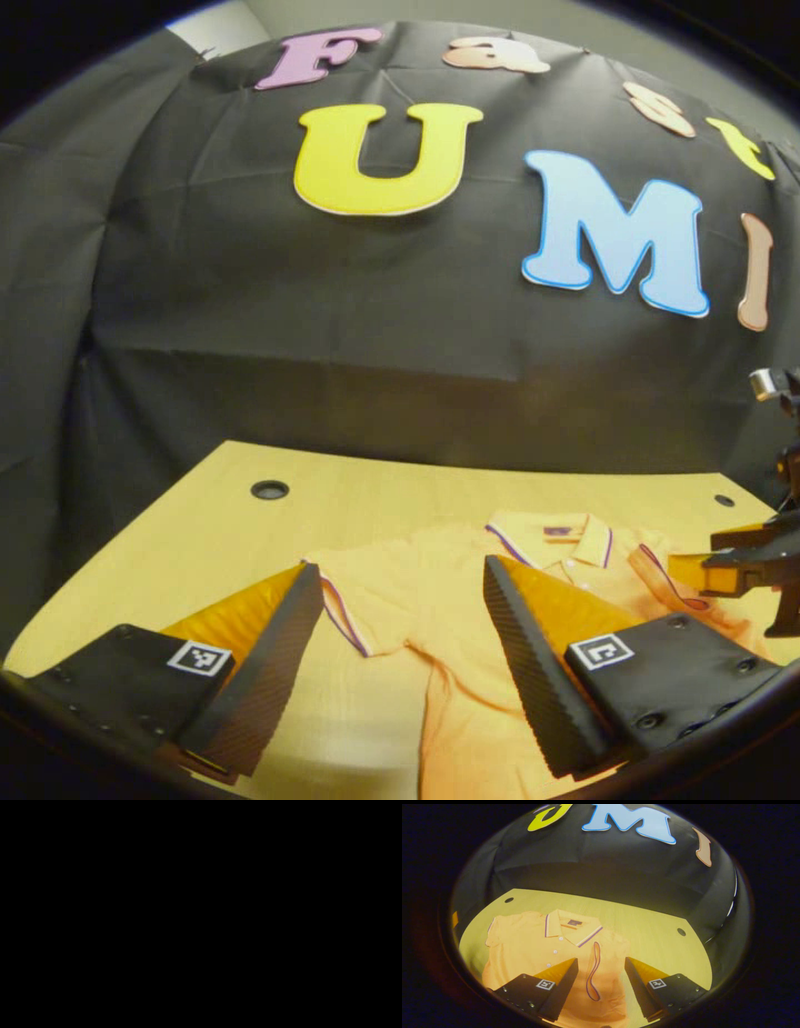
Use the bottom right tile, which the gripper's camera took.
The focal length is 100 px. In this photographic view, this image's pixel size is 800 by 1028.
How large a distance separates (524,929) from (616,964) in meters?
0.251

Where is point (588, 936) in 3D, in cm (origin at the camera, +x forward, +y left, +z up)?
(26.0, 3.5, -5.3)

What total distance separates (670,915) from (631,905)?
9.70 inches

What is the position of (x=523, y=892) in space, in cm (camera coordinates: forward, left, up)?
(40.8, 43.3, 16.9)

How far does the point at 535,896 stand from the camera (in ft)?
1.265

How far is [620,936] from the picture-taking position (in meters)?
0.283

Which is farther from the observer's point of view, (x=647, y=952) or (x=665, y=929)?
(x=665, y=929)

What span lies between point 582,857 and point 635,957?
0.418 metres

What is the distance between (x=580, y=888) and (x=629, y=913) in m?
0.244

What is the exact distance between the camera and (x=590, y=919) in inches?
12.50

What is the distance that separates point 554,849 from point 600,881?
0.267 m

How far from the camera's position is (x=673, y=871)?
289 mm

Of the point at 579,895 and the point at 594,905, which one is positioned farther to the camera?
the point at 579,895

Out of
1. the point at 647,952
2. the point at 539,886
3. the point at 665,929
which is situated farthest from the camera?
the point at 539,886

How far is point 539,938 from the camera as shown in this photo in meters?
0.219

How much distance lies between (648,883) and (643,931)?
0.225m

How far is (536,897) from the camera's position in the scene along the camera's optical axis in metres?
0.381

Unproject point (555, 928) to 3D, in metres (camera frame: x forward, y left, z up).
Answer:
(0.253, 0.127, -0.029)

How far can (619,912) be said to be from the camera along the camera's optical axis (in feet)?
1.276

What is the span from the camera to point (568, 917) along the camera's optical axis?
304 mm

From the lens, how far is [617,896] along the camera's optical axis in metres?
0.425

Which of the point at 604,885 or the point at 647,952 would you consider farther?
the point at 604,885

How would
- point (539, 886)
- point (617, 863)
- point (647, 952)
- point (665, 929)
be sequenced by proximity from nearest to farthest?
point (647, 952), point (617, 863), point (665, 929), point (539, 886)
